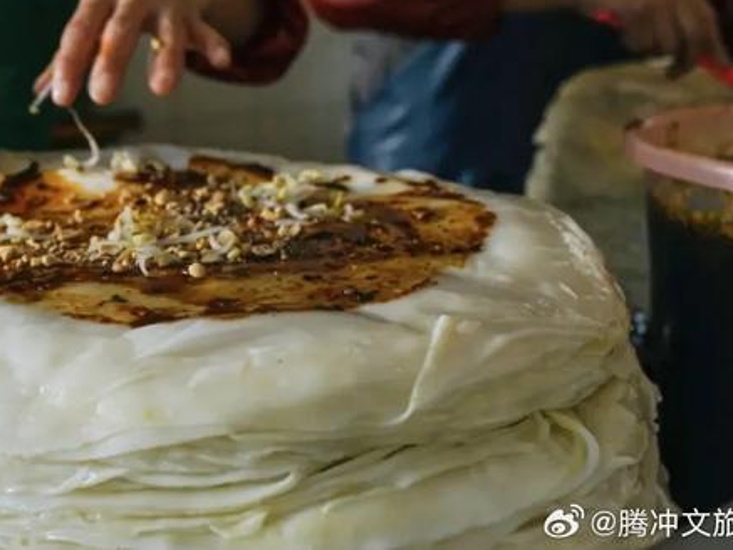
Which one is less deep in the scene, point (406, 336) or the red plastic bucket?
Point (406, 336).
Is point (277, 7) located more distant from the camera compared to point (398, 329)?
Yes.
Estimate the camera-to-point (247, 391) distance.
About 1.19 m.
